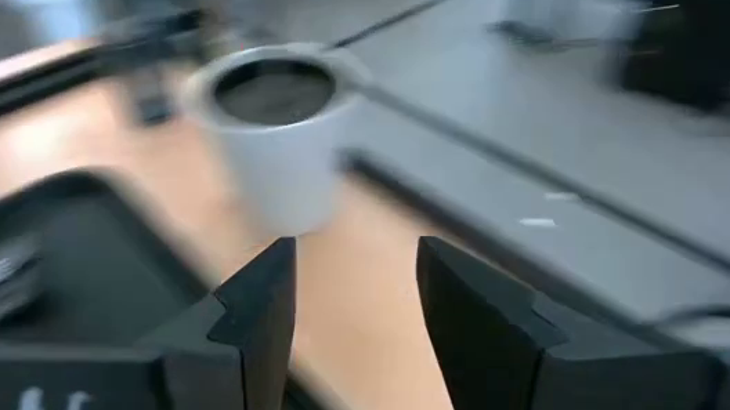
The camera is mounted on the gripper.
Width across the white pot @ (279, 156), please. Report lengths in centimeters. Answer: 11.9 cm.
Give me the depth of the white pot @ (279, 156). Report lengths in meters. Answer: 0.327 m.
